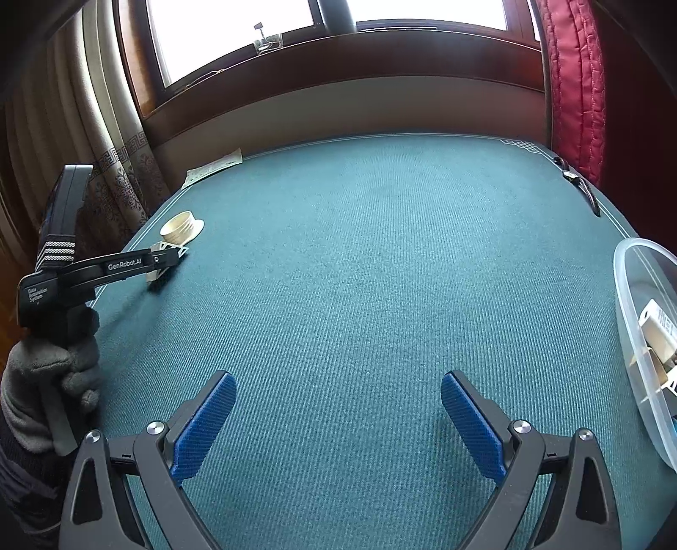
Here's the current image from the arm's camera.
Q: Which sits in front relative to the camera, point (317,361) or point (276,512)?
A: Point (276,512) is nearer.
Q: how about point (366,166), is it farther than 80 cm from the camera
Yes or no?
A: no
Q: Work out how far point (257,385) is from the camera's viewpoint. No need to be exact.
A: 14 cm or so.
